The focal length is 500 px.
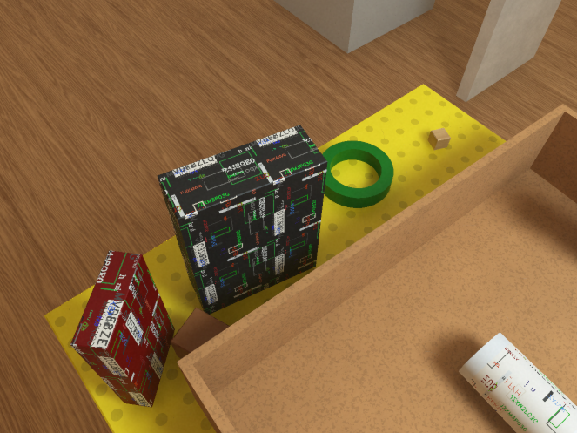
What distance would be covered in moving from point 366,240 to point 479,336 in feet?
0.65

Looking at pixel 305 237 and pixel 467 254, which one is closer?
pixel 305 237

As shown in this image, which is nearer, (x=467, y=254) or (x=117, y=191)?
(x=467, y=254)

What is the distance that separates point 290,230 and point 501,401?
286 mm

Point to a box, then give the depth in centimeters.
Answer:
(248, 215), 50.0 centimeters

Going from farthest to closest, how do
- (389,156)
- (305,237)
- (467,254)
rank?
(389,156) > (467,254) > (305,237)

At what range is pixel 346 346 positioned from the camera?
59.8 centimetres

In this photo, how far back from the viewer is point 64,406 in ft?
3.83

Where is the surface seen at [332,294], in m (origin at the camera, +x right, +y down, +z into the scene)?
(0.051, 0.091, 0.582)

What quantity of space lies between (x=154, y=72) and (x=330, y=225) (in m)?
1.40

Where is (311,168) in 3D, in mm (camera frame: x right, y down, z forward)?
(23, -47, 490)

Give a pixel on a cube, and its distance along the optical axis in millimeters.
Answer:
(439, 138), 772 millimeters

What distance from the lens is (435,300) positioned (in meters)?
0.63

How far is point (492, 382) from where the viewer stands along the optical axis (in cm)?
52.2

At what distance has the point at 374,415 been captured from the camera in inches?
21.73

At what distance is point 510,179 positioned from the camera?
0.74 metres

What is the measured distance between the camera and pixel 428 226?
0.64 m

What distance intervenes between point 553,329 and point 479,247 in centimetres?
13.5

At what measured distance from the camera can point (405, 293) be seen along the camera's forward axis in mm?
639
